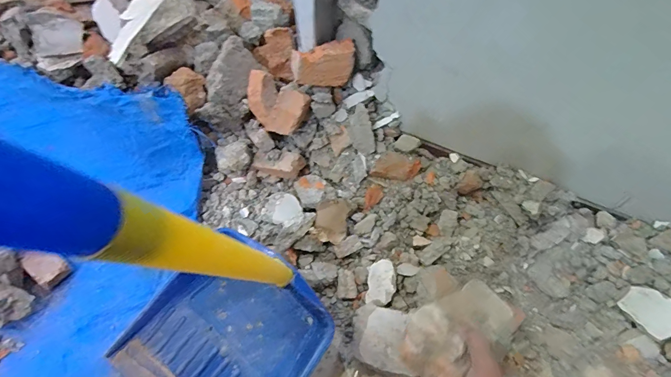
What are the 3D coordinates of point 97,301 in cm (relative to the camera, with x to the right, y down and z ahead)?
(-39.6, 18.8, 60.0)

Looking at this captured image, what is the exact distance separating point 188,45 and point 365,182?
1.356 ft

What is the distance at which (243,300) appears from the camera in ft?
1.882

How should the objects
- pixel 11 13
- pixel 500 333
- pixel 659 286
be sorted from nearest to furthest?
pixel 500 333
pixel 659 286
pixel 11 13

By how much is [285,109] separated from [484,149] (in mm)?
344

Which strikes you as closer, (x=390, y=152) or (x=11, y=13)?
(x=390, y=152)

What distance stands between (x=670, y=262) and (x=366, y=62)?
57.3 cm

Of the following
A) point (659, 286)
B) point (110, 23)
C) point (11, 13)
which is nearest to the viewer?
point (659, 286)

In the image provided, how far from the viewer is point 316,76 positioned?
0.577 meters

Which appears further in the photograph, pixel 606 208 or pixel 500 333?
pixel 606 208

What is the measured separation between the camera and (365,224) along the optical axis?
2.089ft

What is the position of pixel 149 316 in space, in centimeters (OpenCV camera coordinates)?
(-28.9, 20.0, 56.1)

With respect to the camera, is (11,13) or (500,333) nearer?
(500,333)

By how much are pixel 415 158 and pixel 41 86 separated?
0.768 m

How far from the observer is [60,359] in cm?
56.5

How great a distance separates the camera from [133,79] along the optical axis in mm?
748

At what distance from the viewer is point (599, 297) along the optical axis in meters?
0.576

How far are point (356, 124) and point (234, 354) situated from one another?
412 millimetres

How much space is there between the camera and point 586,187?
581 mm

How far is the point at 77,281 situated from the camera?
0.620 meters

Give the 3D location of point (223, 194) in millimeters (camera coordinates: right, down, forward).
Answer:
(-211, 12, 680)

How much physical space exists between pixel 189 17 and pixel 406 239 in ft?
1.733

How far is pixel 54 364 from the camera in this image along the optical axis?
0.564 metres
